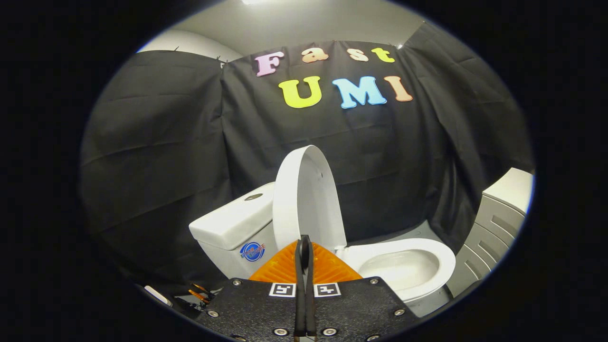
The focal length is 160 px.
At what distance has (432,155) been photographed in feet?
3.271

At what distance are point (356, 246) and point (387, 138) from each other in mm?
915

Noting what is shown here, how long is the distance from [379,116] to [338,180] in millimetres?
651

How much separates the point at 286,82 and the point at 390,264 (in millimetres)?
1454

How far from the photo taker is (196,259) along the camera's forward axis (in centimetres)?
64.5

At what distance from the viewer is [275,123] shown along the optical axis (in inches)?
41.13

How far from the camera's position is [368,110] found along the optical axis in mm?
1014

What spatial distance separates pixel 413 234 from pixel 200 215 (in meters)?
1.561

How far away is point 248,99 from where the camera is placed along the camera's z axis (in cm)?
101.2

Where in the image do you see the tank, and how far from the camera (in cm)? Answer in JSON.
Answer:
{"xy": [235, 223], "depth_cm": 20.8}

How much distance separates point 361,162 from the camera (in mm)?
1049

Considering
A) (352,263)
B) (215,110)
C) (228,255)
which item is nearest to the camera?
(228,255)

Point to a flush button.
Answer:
(253,196)

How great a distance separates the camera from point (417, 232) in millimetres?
990

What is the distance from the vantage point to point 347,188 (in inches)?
42.06

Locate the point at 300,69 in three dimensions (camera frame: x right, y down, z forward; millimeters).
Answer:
(-77, -1067, 1026)

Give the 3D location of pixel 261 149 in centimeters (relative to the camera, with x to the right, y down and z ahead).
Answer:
(-34.1, -22.8, 105.8)

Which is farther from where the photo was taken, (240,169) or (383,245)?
(240,169)

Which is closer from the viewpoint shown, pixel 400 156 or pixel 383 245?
pixel 383 245
